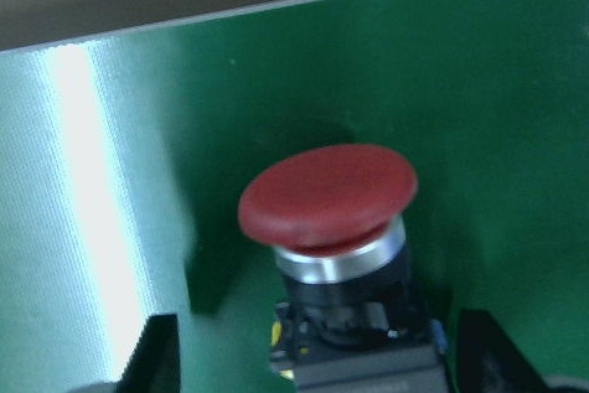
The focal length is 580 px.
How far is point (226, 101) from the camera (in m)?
0.143
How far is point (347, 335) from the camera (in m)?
0.128
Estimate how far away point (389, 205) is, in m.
0.123
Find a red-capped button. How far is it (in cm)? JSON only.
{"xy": [319, 202], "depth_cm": 12.5}
